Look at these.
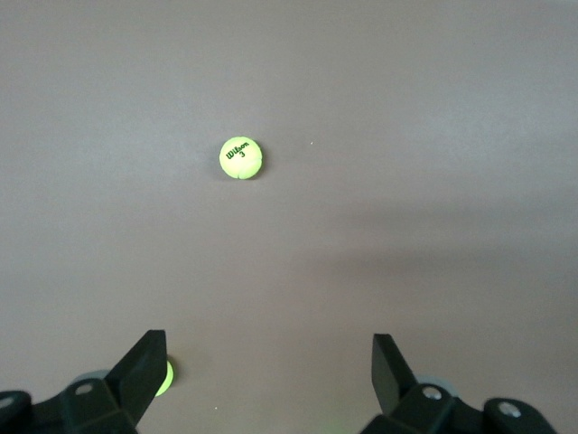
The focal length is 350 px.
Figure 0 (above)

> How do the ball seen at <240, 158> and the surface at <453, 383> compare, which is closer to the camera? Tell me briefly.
Closer: the ball seen at <240, 158>
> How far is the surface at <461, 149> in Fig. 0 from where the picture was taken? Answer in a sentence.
I'd estimate 61.4 centimeters.
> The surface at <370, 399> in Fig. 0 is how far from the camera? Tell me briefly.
Somewhere near 67.2 centimeters.
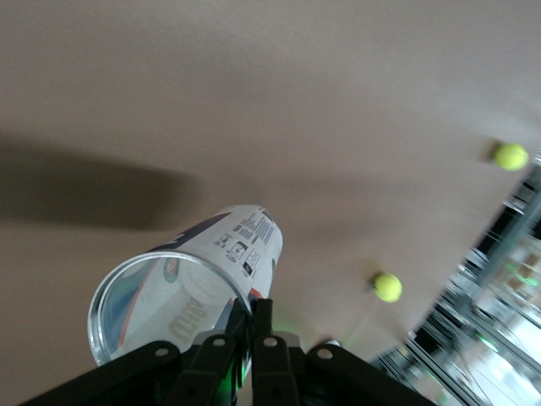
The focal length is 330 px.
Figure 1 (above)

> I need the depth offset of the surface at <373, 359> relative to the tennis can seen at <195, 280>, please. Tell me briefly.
Something like 99.7 centimeters.
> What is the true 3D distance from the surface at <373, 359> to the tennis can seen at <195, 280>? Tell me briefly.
120.8 centimeters
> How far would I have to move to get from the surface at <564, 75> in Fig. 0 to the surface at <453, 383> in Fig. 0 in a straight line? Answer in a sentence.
That's roughly 59.2 centimeters.
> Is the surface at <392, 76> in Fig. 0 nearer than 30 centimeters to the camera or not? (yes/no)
no
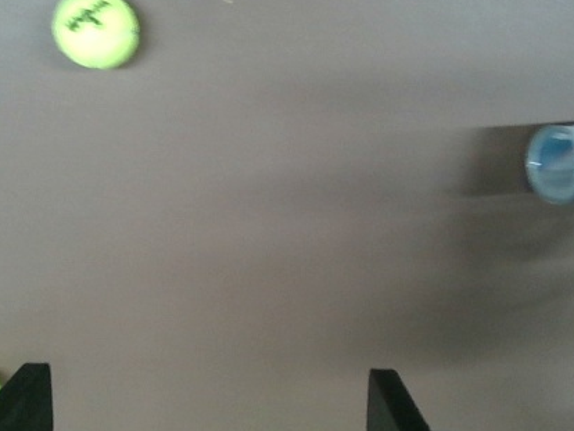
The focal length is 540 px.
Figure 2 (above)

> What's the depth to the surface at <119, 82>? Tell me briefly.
Roughly 50.5 centimeters from the viewpoint.
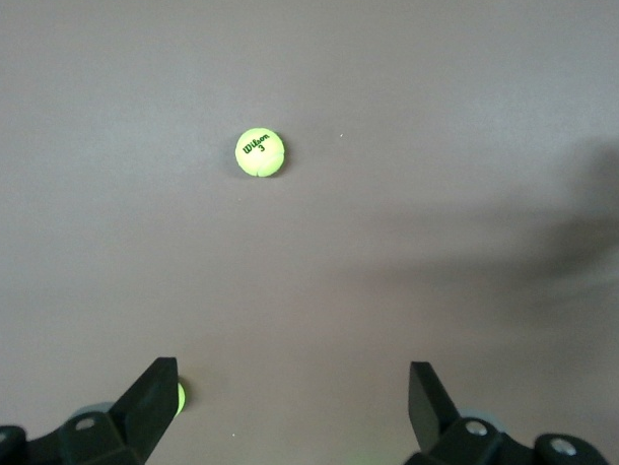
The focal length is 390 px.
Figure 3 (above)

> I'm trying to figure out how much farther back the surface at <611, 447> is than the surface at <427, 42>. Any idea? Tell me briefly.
Looks like 9.7 centimeters.
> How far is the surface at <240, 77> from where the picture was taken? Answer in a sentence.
It's 58.2 centimeters away.
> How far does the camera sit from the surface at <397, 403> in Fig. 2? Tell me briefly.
13.2 centimeters.
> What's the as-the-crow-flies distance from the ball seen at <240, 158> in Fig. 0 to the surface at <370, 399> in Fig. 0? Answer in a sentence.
The distance is about 51.4 centimeters.
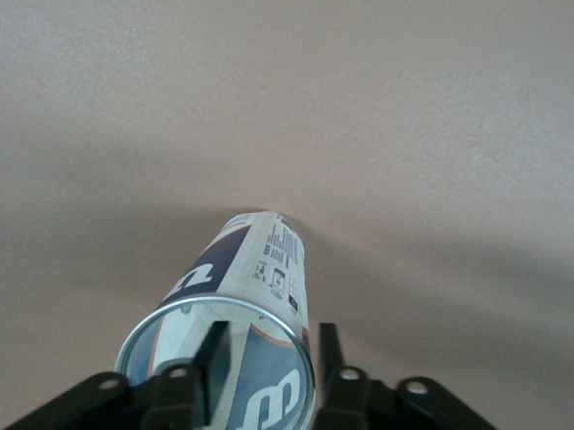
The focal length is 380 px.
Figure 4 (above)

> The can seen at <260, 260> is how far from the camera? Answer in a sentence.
The camera is 19.5 centimeters from the can seen at <260, 260>.
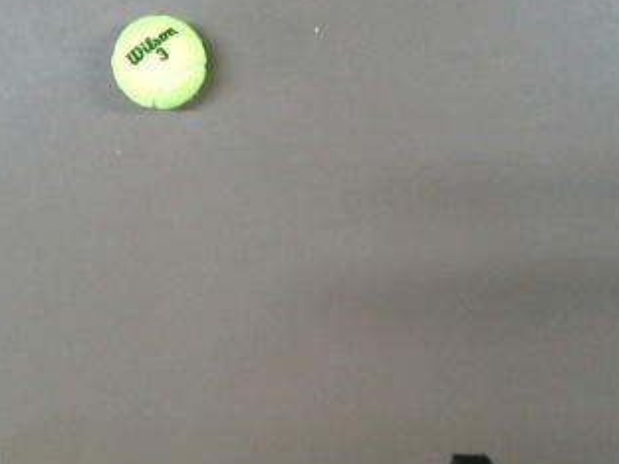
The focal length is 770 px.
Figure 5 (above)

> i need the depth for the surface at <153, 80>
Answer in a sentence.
It's 54.1 centimeters away.
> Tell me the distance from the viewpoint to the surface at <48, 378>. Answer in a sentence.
Its depth is about 63.1 centimeters.
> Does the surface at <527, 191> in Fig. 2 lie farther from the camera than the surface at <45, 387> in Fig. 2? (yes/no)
yes
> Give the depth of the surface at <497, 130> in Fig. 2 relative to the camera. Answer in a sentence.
The surface at <497, 130> in Fig. 2 sits about 58.5 centimeters away.
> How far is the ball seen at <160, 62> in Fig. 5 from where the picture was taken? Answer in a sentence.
The depth is 53.6 centimeters.
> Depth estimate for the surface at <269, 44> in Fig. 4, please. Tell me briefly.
Depth: 31.5 centimeters.
